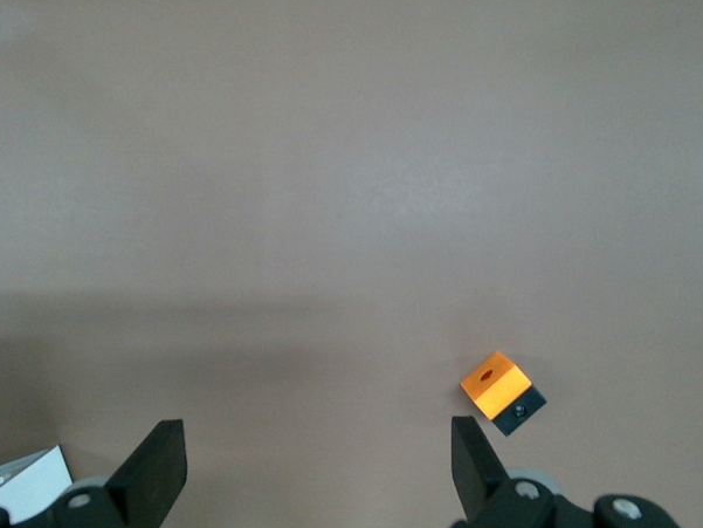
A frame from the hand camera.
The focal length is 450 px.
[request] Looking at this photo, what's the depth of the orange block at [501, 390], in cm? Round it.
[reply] 57 cm
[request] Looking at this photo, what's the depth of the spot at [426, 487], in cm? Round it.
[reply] 66 cm
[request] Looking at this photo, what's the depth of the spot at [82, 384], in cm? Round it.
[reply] 64 cm
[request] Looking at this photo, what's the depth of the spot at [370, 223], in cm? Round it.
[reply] 63 cm
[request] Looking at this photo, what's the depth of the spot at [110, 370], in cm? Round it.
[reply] 64 cm
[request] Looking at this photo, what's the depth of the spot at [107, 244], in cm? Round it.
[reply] 63 cm
